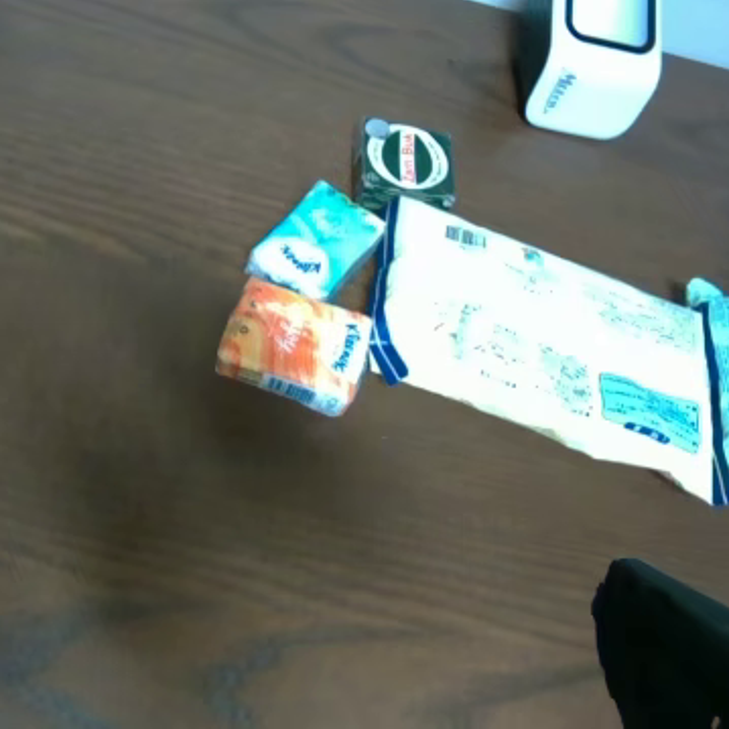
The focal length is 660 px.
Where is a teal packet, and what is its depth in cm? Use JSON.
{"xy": [311, 252], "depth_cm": 37.0}
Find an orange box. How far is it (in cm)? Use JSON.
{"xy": [293, 346], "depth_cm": 34.5}
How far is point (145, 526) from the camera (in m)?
0.316
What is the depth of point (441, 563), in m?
0.337
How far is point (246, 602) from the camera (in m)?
0.310
